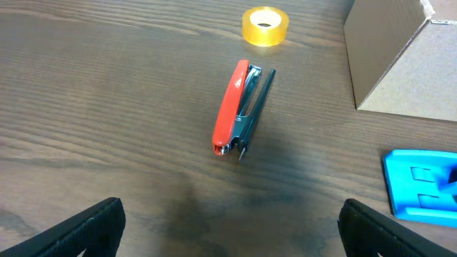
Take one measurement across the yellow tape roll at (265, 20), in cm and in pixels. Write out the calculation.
Actual size ~ 5.2 cm
Edges: (242, 26), (287, 26)
Size in the image = 287 - 242 = 45 px
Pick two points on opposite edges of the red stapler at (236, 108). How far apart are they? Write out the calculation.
Actual size ~ 3.8 cm
Edges: (221, 103), (259, 116)
Size in the image = sqrt((259 - 221)**2 + (116 - 103)**2) = 40 px
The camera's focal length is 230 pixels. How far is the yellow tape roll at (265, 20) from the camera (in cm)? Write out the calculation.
Depth = focal length * actual size / size in the image = 230 * 5.2 / 45 = 26.6 cm
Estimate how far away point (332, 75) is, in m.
0.253
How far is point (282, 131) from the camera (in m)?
0.215
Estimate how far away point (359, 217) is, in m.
0.083
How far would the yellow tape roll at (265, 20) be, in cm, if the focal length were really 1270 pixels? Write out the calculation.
Depth = focal length * actual size / size in the image = 1270 * 5.2 / 45 = 146.8 cm
